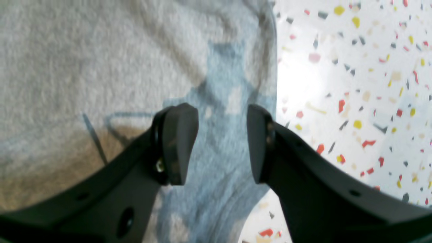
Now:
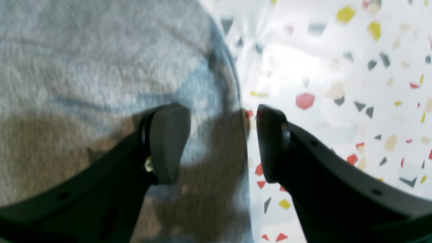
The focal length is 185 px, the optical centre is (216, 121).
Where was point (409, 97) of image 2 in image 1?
[372, 77]
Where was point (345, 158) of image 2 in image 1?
[335, 108]
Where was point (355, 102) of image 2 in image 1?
[340, 73]
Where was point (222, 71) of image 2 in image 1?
[269, 41]
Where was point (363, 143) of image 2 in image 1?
[345, 100]
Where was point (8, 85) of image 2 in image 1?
[156, 27]
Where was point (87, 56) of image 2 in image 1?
[200, 20]
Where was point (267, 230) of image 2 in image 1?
hidden
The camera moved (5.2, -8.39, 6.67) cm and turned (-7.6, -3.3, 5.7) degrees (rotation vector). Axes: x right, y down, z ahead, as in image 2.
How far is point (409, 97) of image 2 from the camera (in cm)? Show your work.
Same point in image 1: (372, 77)
Lens distortion: small
With the camera's turn undone = (372, 77) rotated by (7.6, 3.3, -5.7) degrees = (393, 29)
Shift in y = 29 - 97 = -68 px
Pixels from centre = 29 - 121 = -92 px
Depth = (focal length * move down - pixels from centre * move ahead) / shift = (185 * (-8.39) - (-92) * 6.67) / (-68) = (-1552.15 - (-613.64)) / (-68) = -938.51 / (-68) = 13.8 cm
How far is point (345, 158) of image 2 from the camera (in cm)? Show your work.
Same point in image 1: (335, 108)
Lens distortion: small
With the camera's turn undone = (335, 108) rotated by (7.6, 3.3, -5.7) degrees = (350, 69)
Shift in y = 69 - 158 = -89 px
Pixels from centre = 69 - 121 = -52 px
Depth = (focal length * move down - pixels from centre * move ahead) / shift = (185 * (-8.39) - (-52) * 6.67) / (-89) = (-1552.15 - (-346.84)) / (-89) = -1205.31 / (-89) = 13.5 cm
